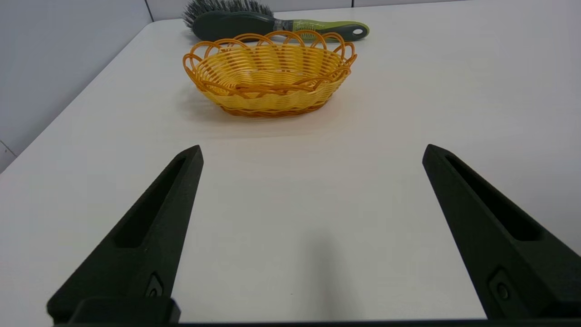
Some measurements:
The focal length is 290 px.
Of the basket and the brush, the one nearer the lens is the basket.
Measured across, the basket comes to six inches.
